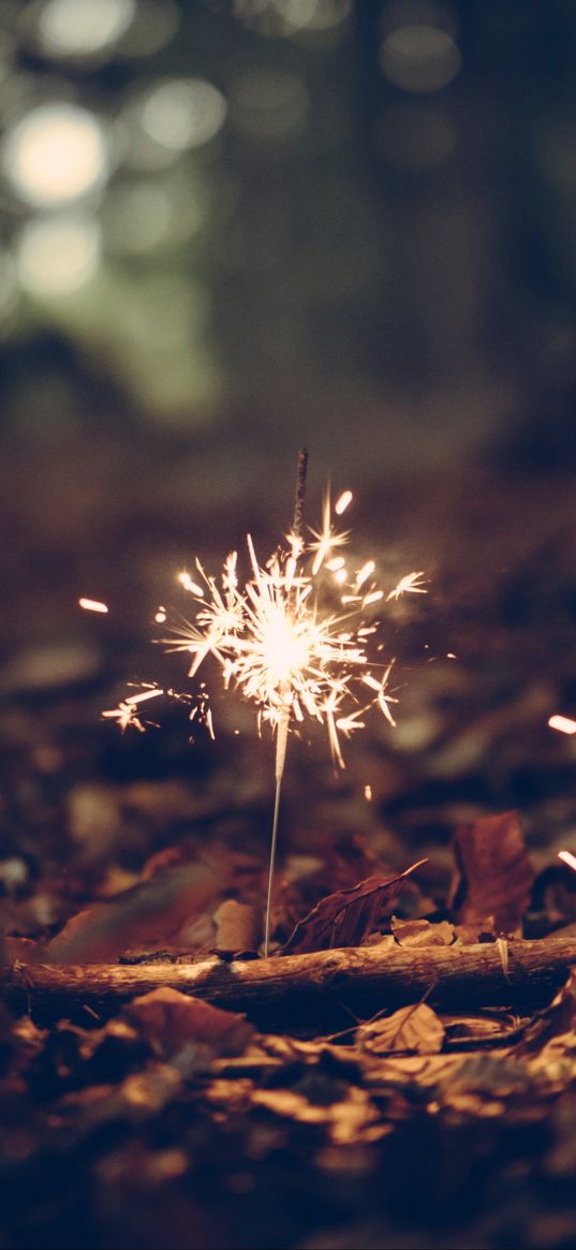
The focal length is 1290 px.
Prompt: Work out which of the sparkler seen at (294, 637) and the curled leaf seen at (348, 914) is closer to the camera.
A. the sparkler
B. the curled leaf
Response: B. the curled leaf

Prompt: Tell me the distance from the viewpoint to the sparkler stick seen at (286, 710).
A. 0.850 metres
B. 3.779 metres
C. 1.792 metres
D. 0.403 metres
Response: D. 0.403 metres

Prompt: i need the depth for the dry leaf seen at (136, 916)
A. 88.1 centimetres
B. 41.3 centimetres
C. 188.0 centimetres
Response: B. 41.3 centimetres

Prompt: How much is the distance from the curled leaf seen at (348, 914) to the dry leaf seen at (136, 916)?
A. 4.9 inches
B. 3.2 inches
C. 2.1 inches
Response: B. 3.2 inches

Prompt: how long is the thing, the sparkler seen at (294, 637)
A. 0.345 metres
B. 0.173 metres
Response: B. 0.173 metres

